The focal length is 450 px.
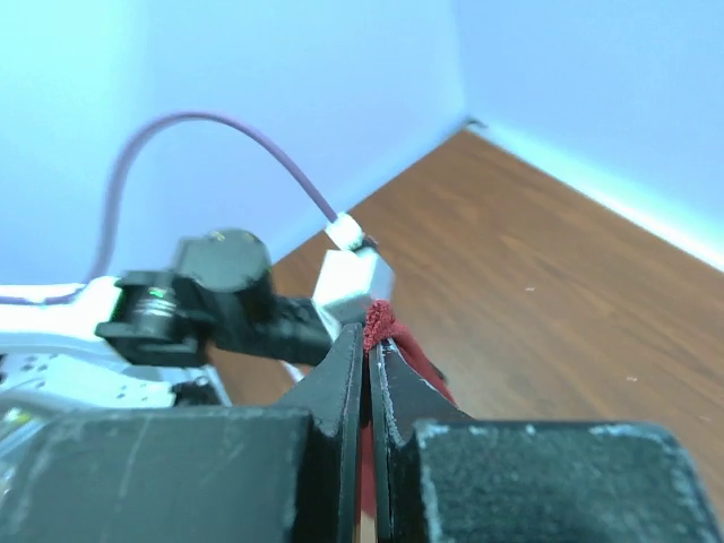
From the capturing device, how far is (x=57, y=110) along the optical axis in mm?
573

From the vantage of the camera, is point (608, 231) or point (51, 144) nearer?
point (51, 144)

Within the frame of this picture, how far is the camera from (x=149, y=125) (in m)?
0.628

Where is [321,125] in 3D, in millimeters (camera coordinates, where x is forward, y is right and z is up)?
(813, -90, 281)

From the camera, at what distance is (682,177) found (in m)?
0.637

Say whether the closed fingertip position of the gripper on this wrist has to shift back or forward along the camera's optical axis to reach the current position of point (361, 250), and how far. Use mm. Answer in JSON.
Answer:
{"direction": "forward", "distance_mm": 163}

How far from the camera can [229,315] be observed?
0.331 m

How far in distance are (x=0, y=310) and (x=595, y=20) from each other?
76.3 centimetres

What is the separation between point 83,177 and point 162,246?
17.1cm

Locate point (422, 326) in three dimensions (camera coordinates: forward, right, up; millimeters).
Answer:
(724, 83, -77)

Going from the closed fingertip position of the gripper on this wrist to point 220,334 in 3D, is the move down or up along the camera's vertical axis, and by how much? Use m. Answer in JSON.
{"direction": "down", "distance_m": 0.028}

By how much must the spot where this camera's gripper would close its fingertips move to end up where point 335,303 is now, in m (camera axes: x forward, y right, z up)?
(0.156, -0.023, 0.001)

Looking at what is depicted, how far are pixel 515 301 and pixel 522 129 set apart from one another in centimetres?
37.7

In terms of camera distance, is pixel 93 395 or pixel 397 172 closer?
pixel 93 395

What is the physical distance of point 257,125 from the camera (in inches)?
29.18

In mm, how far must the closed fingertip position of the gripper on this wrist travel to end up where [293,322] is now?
227

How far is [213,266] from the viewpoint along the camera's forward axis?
0.309 m

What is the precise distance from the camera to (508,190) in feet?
2.741

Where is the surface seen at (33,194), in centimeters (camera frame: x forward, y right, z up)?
(61.5, -47.3, 11.8)

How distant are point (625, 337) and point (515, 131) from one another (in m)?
0.468

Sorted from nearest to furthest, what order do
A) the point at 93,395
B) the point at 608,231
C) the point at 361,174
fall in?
the point at 93,395 < the point at 608,231 < the point at 361,174

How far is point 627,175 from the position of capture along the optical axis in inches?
28.43

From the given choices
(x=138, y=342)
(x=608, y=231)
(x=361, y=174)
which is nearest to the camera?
(x=138, y=342)

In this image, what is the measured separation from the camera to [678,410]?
1.809 ft

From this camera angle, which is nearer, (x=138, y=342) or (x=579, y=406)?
(x=138, y=342)

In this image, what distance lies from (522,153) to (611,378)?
47.7cm

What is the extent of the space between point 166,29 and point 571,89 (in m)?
0.608
